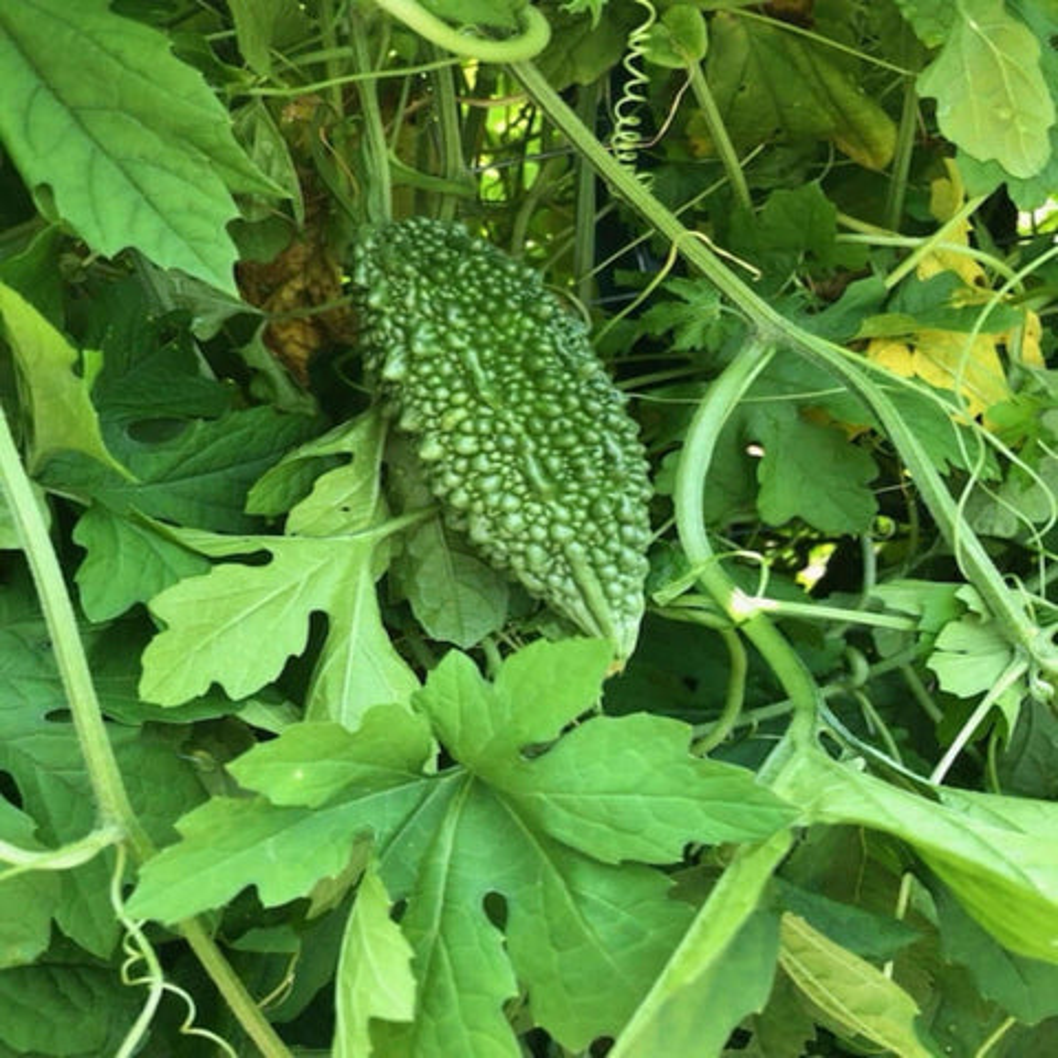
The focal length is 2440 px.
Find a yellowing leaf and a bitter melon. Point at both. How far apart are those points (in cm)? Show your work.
Yellowing leaf: at (948, 364), depth ~ 94.6 cm
Bitter melon: at (510, 417), depth ~ 84.4 cm
Gap in the image plane ~ 17.1 cm
Depth gap = 94.6 - 84.4 = 10.2 cm
Distance = sqrt(gap in the image plane**2 + depth gap**2) = sqrt(17.1**2 + 10.2**2) = 19.9 cm
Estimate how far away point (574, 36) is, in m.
0.92
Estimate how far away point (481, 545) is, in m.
0.85
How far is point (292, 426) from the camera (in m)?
0.88
